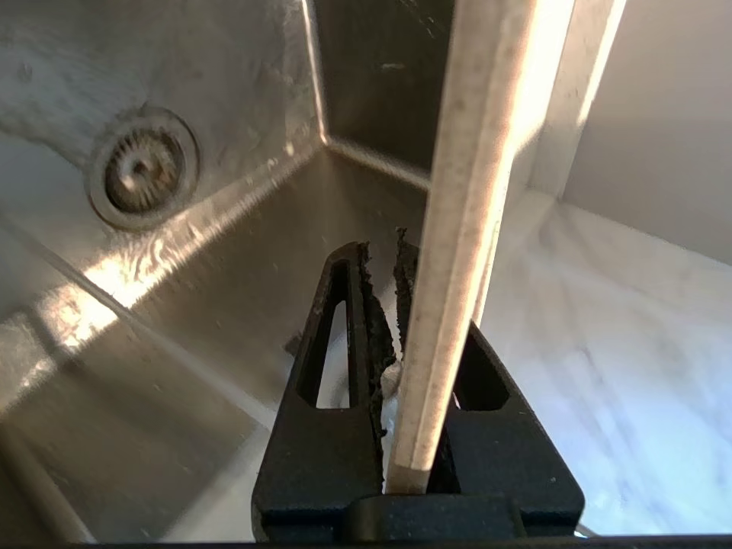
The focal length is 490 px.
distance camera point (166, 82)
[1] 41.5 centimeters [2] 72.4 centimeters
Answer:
1
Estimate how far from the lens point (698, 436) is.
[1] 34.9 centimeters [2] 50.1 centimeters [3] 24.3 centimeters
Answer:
2
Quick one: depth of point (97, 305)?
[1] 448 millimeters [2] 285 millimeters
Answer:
1
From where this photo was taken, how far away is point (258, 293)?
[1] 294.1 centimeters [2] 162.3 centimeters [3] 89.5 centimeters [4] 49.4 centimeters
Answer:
4
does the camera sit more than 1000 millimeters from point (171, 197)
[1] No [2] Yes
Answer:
1
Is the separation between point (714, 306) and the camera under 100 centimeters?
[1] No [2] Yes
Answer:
2
